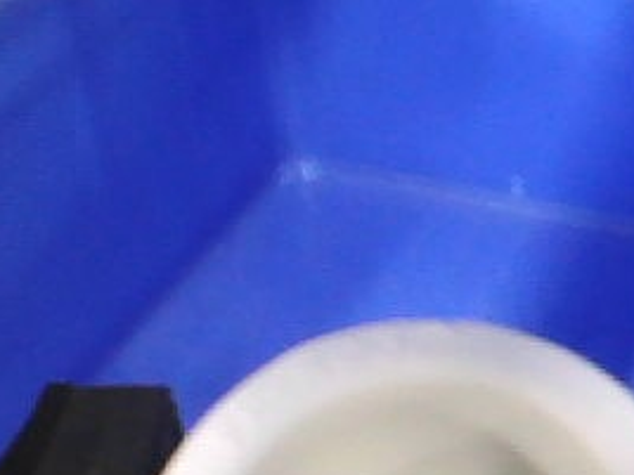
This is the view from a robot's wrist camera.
- the spot at pixel (20, 348) depth from viewpoint: 0.399 meters.
- the spot at pixel (50, 93) z-depth: 0.382 meters.
- foreground pick, the spot at pixel (528, 433) vs the spot at pixel (119, 180): The spot at pixel (528, 433).
- nearest to cam (the spot at pixel (372, 157)|the spot at pixel (98, 225)): The spot at pixel (98, 225).
- the spot at pixel (285, 372) camera distance: 0.114 meters.
